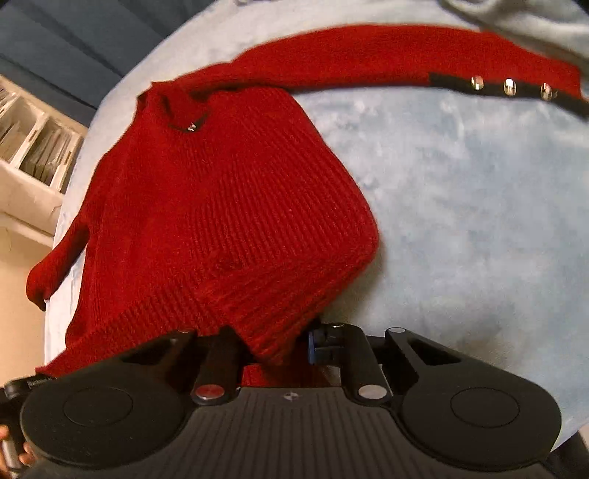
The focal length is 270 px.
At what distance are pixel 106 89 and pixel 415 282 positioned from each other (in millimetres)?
1451

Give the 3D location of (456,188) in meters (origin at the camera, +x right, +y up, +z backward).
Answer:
(0.113, 0.040, -0.162)

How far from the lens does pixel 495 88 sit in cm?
15.7

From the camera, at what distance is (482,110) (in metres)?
0.166

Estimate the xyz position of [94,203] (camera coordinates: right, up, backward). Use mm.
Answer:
(-333, 75, -379)

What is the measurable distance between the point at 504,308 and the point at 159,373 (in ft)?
0.564

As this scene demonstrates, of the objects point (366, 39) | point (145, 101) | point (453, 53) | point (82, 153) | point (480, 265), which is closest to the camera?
point (480, 265)

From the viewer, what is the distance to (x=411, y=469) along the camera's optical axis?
0.110 ft

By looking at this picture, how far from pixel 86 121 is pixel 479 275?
158.5 centimetres

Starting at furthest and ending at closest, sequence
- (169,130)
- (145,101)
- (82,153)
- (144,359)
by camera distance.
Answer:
(82,153), (145,101), (169,130), (144,359)

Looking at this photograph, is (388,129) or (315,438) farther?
(388,129)

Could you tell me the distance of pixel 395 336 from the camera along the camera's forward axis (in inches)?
3.39

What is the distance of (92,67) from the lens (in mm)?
806

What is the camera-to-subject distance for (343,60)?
0.765 ft

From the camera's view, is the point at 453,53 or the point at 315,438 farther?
the point at 453,53

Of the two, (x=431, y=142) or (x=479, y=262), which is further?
(x=431, y=142)

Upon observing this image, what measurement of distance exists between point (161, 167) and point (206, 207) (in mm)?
124

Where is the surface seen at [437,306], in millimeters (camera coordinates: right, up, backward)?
(88, -35, -146)

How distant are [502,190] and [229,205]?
210mm

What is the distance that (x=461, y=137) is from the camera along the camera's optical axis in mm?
170

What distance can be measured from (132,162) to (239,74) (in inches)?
7.51

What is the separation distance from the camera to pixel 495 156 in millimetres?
152

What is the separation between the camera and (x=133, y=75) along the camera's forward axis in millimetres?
852
